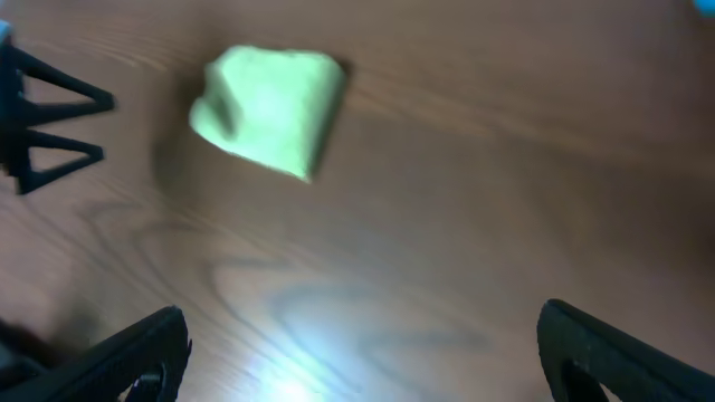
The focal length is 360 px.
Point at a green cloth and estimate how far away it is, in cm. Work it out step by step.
Location: (261, 111)
Opposite edges: (245, 158), (283, 52)
Size in the image = √((283 - 245)² + (158 - 52)²) = 113 px
Physical size ≈ 12.2 cm
Depth = focal length · physical size / size in the image = 360 · 12.2 / 113 = 38.9 cm
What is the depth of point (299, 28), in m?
0.453
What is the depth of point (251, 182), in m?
0.408
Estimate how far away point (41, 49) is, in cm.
60.6
